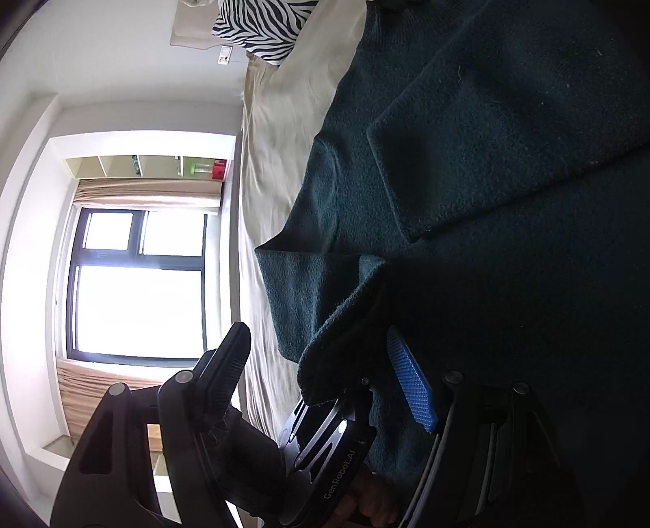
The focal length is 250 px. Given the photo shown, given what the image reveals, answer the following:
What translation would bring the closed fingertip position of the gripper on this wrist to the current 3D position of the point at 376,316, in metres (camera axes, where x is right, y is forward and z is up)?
(0.031, 0.002, 0.008)

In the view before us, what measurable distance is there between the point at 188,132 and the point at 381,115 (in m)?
2.130

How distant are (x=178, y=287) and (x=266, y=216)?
2.384 metres

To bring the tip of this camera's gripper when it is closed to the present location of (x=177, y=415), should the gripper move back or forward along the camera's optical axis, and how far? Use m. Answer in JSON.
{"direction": "back", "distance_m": 0.073}

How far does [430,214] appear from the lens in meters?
0.127

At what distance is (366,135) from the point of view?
17.7cm

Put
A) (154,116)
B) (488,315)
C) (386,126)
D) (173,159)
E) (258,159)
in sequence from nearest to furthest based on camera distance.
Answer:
1. (488,315)
2. (386,126)
3. (258,159)
4. (154,116)
5. (173,159)

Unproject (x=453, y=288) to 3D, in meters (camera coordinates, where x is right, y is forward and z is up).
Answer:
(0.071, 0.117, -0.013)

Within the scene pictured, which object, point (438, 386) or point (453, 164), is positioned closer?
point (438, 386)

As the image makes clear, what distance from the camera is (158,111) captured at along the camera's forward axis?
1604 millimetres

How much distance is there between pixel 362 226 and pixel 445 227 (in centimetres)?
7.8

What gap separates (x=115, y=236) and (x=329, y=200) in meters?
3.100

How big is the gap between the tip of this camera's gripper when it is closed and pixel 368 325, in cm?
2.6

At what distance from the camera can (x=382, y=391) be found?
0.157 m

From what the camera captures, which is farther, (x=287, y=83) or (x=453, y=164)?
(x=287, y=83)

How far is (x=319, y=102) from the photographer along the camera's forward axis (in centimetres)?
27.4

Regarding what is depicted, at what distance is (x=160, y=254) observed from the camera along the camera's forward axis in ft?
7.792

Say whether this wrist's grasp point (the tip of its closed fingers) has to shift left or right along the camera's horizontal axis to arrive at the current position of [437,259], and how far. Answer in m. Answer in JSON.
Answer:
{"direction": "right", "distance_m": 0.065}

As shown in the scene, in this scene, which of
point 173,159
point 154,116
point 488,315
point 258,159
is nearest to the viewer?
point 488,315

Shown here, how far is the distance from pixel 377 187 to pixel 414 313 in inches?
3.64

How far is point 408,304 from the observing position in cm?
14.6

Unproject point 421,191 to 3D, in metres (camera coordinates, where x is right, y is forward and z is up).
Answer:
(0.060, 0.132, 0.043)

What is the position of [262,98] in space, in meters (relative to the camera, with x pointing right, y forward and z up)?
(-0.166, 0.619, 0.496)

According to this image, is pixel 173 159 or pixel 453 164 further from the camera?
pixel 173 159

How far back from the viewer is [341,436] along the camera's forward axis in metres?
0.109

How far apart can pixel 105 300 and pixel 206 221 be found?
5.004 feet

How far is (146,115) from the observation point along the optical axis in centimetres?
155.4
